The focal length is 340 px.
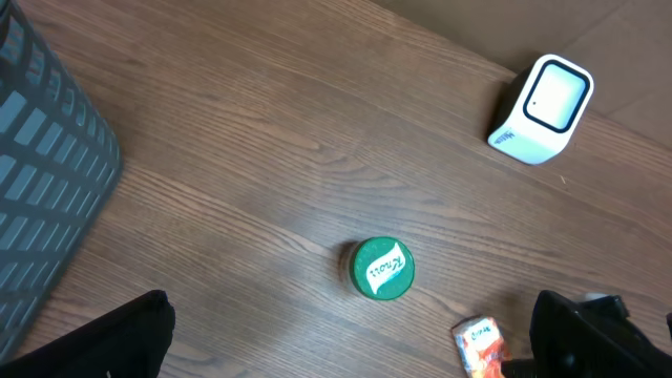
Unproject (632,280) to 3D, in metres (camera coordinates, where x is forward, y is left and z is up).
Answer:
(0.497, -0.436, -0.134)

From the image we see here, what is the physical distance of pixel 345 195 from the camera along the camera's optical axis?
448mm

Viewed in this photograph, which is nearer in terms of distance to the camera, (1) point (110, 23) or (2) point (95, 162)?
(2) point (95, 162)

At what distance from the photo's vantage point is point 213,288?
15.50 inches

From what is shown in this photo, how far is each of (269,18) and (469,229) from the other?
1.351ft

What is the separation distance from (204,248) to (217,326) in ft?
0.294

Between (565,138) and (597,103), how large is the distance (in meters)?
0.158

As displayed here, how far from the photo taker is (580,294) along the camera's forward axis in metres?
0.477

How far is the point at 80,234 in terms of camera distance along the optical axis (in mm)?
359

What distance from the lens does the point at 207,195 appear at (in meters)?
0.416

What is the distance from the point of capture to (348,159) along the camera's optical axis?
46.0cm

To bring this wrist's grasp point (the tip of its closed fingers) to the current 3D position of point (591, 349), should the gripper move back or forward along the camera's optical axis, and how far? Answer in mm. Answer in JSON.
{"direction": "back", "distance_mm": 24}

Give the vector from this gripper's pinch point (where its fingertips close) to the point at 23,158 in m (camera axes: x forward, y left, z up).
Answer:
(0.131, 0.210, 0.055)

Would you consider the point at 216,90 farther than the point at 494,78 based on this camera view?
No

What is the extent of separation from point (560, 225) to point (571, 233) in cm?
2.2

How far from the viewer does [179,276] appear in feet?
1.278

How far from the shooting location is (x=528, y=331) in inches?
17.72

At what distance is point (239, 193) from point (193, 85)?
0.158 meters

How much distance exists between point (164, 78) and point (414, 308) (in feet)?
1.431

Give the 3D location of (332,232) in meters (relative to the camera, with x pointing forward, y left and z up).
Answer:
(0.433, 0.006, -0.054)

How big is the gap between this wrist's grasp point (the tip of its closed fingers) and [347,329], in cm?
34.2

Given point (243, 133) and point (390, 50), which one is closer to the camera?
point (243, 133)

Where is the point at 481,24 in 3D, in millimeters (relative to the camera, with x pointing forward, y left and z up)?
(501, -214, 245)

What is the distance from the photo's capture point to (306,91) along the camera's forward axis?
0.471 meters

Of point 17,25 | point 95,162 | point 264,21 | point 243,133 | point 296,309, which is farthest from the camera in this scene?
point 264,21

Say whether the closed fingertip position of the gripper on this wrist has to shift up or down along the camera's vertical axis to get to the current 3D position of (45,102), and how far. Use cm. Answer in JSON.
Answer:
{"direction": "up", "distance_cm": 9.3}

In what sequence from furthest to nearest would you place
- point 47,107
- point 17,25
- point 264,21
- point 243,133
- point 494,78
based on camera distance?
point 494,78
point 264,21
point 243,133
point 47,107
point 17,25
